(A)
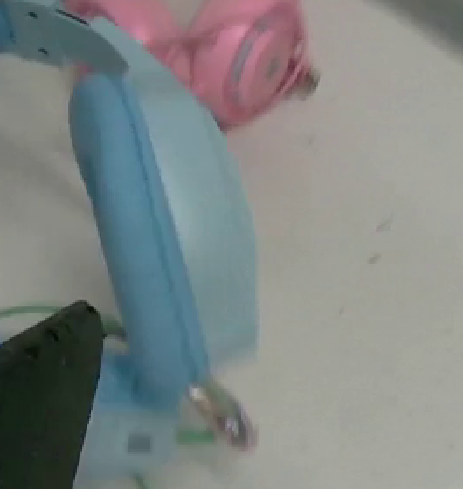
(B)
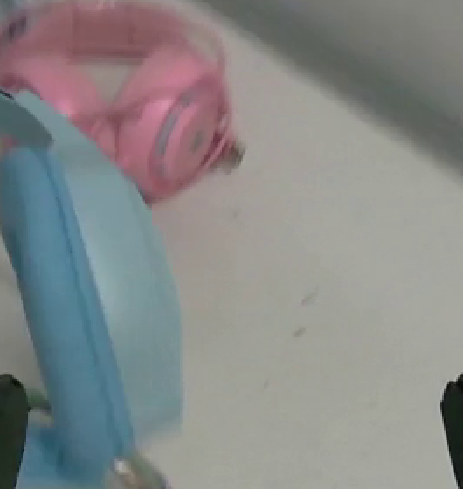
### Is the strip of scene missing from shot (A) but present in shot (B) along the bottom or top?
top

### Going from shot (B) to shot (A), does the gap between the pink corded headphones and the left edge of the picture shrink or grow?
grow

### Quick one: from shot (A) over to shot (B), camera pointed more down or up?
up

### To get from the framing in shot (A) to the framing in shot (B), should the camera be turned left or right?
right

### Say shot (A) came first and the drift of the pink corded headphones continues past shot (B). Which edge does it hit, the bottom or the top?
the bottom

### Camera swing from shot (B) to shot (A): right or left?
left

